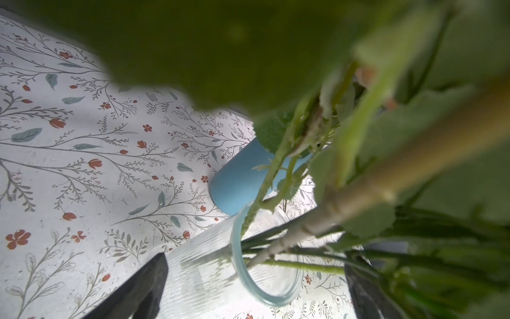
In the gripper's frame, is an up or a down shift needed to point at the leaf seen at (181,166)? It's down in the gripper's frame.
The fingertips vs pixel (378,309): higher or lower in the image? The fingertips are higher in the image.
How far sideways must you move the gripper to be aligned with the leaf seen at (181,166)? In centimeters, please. 14 centimeters left or so.
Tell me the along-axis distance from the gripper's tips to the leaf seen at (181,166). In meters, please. 0.25 meters in the pointing direction.
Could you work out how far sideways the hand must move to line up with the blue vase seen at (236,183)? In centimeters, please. My estimate is 3 centimeters left.
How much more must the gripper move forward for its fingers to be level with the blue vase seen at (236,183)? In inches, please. 8 inches or so.
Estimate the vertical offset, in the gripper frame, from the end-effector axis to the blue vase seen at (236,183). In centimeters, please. You'd move 8 centimeters down.
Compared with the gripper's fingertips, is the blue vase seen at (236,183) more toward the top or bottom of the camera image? The blue vase seen at (236,183) is nearer the top of the camera image than the gripper's fingertips.
